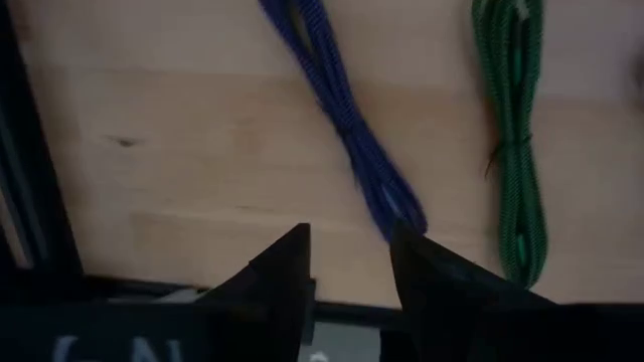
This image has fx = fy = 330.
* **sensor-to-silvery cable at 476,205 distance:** not found
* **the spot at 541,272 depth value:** 20 centimetres
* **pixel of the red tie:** no red tie in this image
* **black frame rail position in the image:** 25,151
